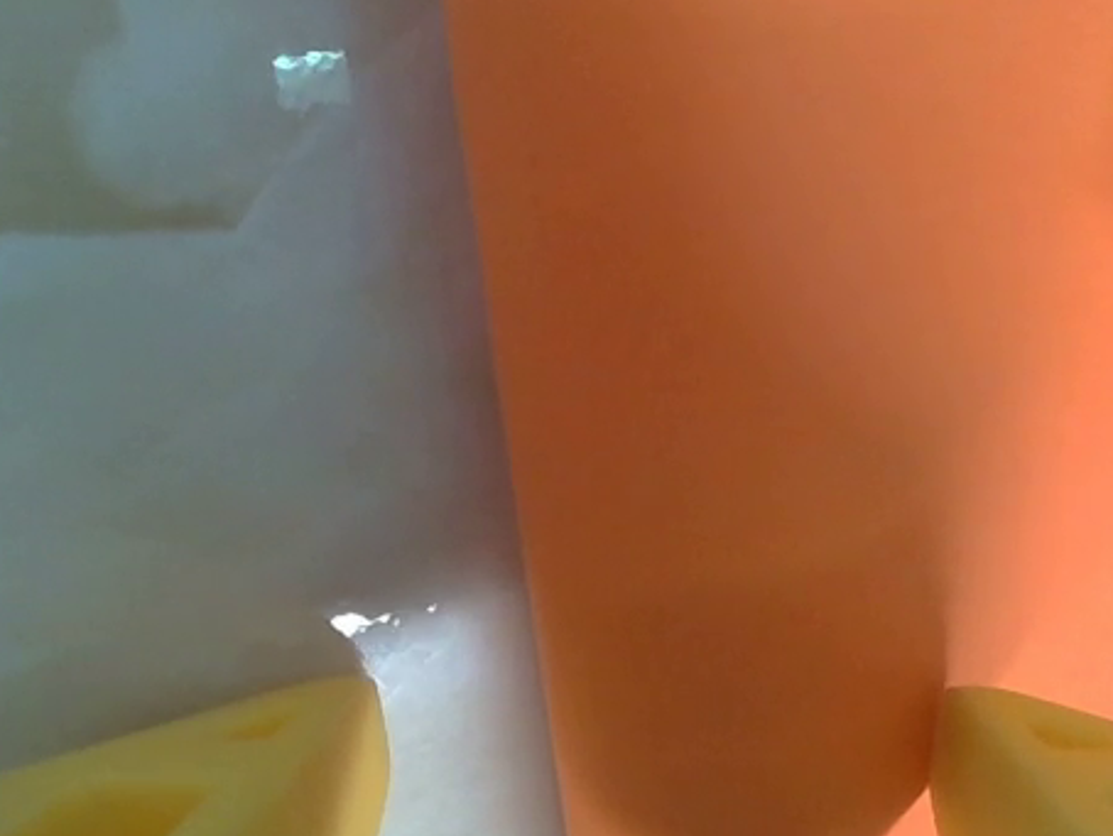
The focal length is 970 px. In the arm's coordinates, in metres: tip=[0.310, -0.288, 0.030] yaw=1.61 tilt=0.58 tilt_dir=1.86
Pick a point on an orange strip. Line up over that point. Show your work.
Orange strip: pixel (842, 72)
Spot straight below the gripper: (610, 675)
Offset right in the picture: about 0.018 m
Offset up in the picture: about 0.060 m
Picture right, in the arm's axes = (cos(yaw), sin(yaw)) = (cos(1.61), sin(1.61)) = (-0.039, 0.999)
Picture up, in the arm's axes = (-sin(yaw), cos(yaw)) = (-0.999, -0.039)
Move = offset right * picture right + offset up * picture up = 0.018 * (-0.039, 0.999) + 0.060 * (-0.999, -0.039) = (-0.061, 0.016) m
New position = tip + move = (0.310, -0.288) + (-0.061, 0.016) = (0.249, -0.272) m
Distance to move = sqrt((-0.061)^2 + 0.016^2) = 0.063 m
Lined up to begin with (within 0.02 m)? 0.063 >= 0.02, so no
